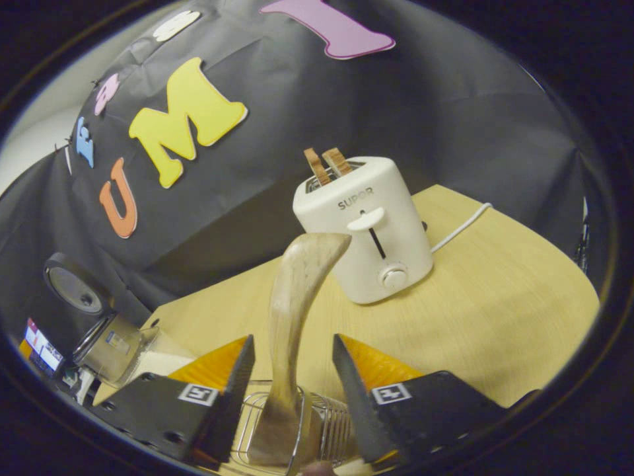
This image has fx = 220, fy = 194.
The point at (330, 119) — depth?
Roughly 40.9 centimetres
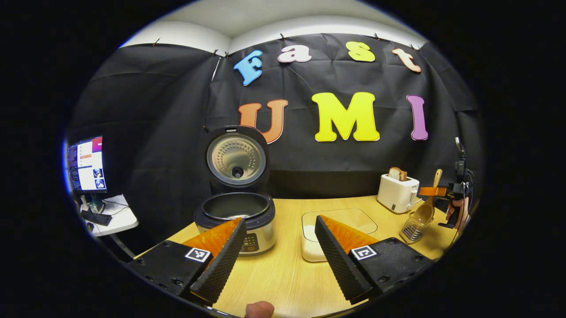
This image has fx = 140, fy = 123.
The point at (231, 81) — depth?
Roughly 84.1 centimetres
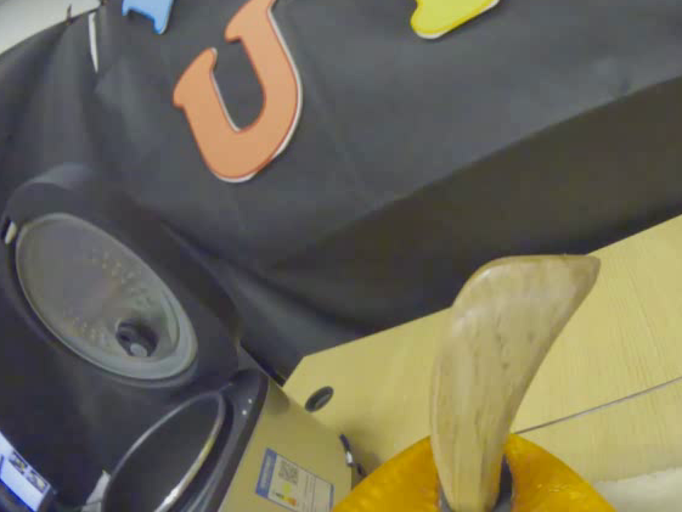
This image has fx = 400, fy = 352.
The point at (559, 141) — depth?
Roughly 42.8 centimetres
